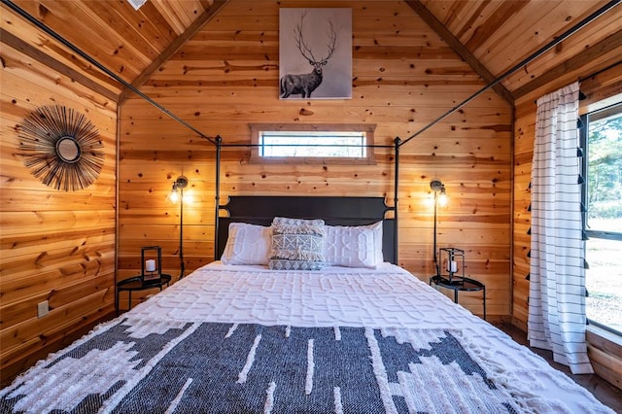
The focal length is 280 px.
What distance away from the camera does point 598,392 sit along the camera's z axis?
182 cm

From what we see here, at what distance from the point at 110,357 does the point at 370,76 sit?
9.99 feet

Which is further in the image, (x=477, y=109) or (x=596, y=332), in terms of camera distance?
(x=477, y=109)

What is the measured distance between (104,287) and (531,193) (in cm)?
420

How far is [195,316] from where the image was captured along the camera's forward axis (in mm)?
1288

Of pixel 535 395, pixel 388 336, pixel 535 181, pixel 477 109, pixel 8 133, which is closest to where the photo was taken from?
pixel 535 395

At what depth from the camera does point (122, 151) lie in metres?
2.97

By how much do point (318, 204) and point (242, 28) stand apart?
204cm

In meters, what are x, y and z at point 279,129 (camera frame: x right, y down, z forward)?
(-0.33, -0.82, 2.94)

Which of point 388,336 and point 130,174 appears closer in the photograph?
point 388,336

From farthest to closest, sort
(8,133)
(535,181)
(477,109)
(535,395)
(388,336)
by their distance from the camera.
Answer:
(477,109)
(535,181)
(8,133)
(388,336)
(535,395)

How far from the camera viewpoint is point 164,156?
297 centimetres

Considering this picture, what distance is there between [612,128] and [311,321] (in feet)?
8.37

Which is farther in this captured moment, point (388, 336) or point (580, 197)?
point (580, 197)

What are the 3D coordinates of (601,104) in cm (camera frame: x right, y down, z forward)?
(211, -74, 202)

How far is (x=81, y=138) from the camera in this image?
8.19ft

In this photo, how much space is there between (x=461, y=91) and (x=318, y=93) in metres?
1.50

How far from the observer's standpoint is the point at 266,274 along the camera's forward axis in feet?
6.83

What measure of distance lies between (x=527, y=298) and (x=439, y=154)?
163cm

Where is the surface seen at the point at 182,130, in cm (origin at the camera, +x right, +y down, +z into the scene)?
(-138, -82, 297)

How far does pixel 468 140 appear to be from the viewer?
291cm

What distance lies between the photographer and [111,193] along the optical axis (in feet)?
9.52

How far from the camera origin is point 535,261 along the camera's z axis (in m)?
2.38
